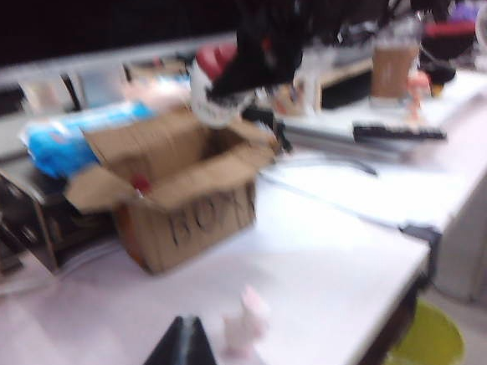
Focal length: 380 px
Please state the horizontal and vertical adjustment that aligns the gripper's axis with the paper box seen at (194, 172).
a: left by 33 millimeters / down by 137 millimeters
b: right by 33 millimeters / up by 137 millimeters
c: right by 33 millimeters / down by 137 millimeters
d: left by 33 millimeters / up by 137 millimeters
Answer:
a
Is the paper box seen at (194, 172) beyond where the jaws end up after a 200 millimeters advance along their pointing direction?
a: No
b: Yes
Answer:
b
